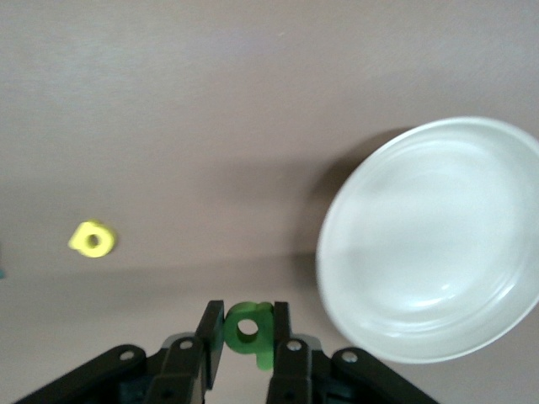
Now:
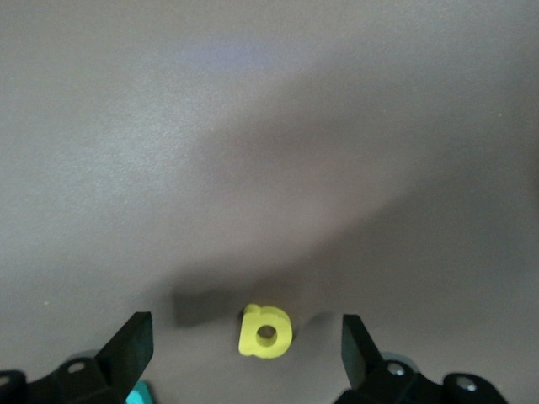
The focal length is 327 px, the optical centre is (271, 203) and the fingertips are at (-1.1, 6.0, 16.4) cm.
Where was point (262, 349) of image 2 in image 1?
[85, 248]
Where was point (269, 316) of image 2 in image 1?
[99, 229]
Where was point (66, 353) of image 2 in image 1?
out of view
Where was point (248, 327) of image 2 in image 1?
[80, 232]
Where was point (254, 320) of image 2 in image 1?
[87, 228]
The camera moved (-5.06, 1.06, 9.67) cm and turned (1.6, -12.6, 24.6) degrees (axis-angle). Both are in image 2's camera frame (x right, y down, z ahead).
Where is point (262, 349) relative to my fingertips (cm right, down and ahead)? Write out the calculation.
In image 1: (85, 248)
Lens distortion: small
Corrected for the turn = (85, 248) rotated by (-1.6, 12.6, -24.6) degrees = (201, 306)
Shift in x = 201 - 262 = -61 px
Pixels from centre = 201 - 271 = -70 px
Depth = (focal length * move right - pixels from centre * move ahead) / shift = (327 * (-5.06) - (-70) * 9.67) / (-61) = (-1654.62 - (-676.9)) / (-61) = -977.72 / (-61) = 16.0 cm
Right of the camera = (x - centre x) * depth / focal length = (262 - 271) * 16.0 / 327 = -0.4 cm
Down from the camera = (y - centre y) * depth / focal length = (349 - 203) * 16.0 / 327 = 7.1 cm
From the fingertips = (right, down, depth) - fingertips = (-0.4, 7.1, 16.0) - (-1.1, 6.0, 16.4) = (0.7, 1.1, -0.4) cm
If I closed now, would that point be between the fingertips? maybe
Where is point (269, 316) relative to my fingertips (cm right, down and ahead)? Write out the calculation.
In image 1: (99, 229)
Lens distortion: small
Corrected for the turn = (99, 229) rotated by (-1.6, 12.6, -24.6) degrees = (205, 285)
Shift in x = 205 - 269 = -64 px
Pixels from centre = 205 - 271 = -66 px
Depth = (focal length * move right - pixels from centre * move ahead) / shift = (327 * (-5.06) - (-66) * 9.67) / (-64) = (-1654.62 - (-638.22)) / (-64) = -1016.4 / (-64) = 15.9 cm
Right of the camera = (x - centre x) * depth / focal length = (269 - 271) * 15.9 / 327 = -0.1 cm
Down from the camera = (y - centre y) * depth / focal length = (316 - 203) * 15.9 / 327 = 5.5 cm
From the fingertips = (right, down, depth) - fingertips = (-0.1, 5.5, 15.9) - (-1.1, 6.0, 16.4) = (1.0, -0.5, -0.5) cm
If I closed now, would that point be between the fingertips? yes
